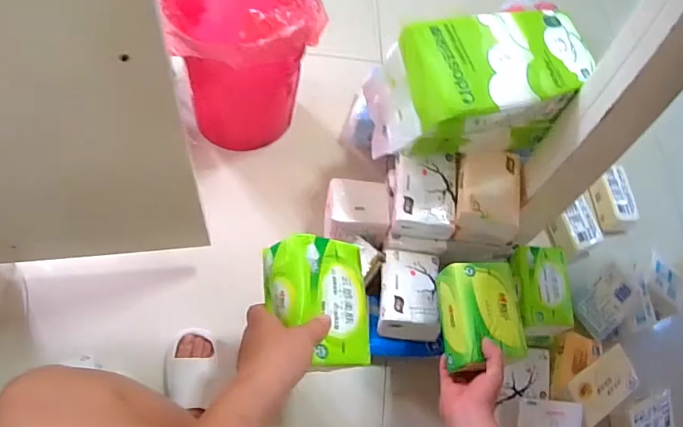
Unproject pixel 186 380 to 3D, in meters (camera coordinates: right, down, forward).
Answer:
(-0.220, 0.244, 0.648)

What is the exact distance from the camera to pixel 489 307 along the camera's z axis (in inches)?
22.62

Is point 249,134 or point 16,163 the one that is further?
point 249,134

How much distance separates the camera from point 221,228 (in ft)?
2.625

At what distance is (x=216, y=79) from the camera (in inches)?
28.79

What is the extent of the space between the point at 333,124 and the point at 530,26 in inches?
17.69

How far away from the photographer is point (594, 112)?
0.513 metres

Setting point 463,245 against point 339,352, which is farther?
point 463,245

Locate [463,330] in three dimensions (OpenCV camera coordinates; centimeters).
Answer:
(15.3, 14.2, 57.3)

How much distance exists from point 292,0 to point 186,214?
0.375 m

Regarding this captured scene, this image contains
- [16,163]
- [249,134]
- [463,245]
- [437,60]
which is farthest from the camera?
[249,134]

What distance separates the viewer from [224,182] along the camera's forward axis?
0.838 meters

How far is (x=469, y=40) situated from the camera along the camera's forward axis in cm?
55.1

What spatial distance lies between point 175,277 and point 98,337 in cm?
16.3

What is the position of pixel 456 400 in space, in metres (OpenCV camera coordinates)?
(0.138, 0.210, 0.515)

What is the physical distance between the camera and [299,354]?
385 mm

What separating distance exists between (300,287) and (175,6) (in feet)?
1.676

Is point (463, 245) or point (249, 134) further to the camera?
point (249, 134)

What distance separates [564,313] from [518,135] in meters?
0.276

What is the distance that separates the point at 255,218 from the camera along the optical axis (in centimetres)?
81.8

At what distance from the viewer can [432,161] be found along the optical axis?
71.3 centimetres

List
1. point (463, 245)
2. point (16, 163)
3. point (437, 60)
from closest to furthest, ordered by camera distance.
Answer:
point (16, 163) → point (437, 60) → point (463, 245)

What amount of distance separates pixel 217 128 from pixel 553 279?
60.9 cm
